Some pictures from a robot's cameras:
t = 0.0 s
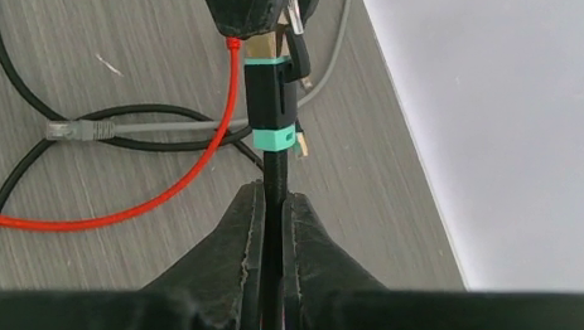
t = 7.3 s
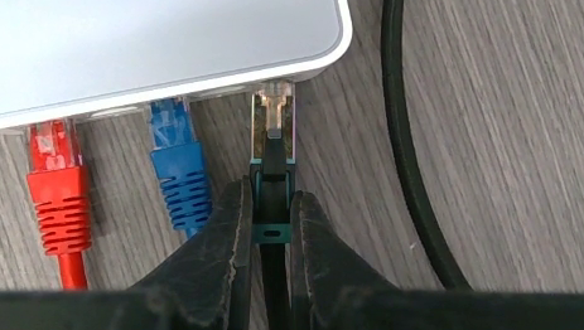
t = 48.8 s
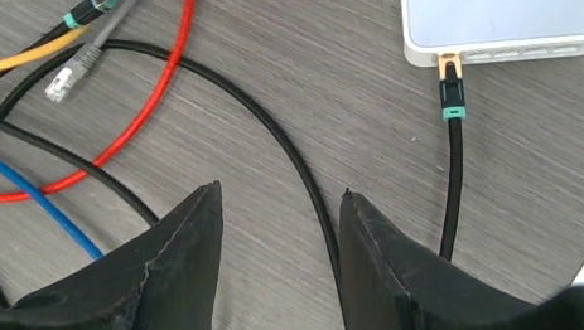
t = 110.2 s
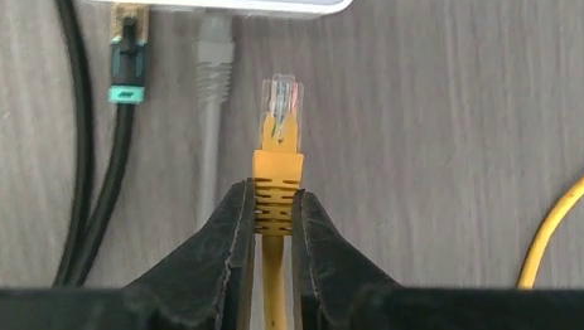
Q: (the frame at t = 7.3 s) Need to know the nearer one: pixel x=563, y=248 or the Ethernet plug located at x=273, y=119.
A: The Ethernet plug located at x=273, y=119
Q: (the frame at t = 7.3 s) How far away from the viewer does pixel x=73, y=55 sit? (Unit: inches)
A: 5.1 inches
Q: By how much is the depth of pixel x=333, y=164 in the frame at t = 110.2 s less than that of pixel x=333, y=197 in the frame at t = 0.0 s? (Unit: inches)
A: 11.1 inches
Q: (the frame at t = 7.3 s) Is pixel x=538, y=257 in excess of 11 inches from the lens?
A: No
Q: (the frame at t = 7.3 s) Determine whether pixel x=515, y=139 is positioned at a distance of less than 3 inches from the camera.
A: No
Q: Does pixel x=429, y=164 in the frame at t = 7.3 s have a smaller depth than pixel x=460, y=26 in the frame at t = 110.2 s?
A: Yes
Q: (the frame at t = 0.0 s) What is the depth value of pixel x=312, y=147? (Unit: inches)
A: 20.3 inches
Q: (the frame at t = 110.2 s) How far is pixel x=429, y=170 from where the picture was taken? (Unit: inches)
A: 9.7 inches
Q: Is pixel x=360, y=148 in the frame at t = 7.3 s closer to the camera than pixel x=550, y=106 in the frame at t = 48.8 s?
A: Yes
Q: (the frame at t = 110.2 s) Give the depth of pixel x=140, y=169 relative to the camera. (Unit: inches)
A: 8.2 inches
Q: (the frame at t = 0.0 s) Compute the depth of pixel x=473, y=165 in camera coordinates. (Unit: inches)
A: 23.1 inches
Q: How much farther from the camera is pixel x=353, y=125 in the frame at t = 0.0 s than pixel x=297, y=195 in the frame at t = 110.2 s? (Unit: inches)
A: 16.6 inches
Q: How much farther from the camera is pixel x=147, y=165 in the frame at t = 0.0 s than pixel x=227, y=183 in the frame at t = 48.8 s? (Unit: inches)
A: 3.0 inches
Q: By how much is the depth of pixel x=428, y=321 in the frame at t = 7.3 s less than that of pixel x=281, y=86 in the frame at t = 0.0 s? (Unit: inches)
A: 3.6 inches
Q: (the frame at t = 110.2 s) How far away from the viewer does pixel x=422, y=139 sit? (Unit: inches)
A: 9.6 inches
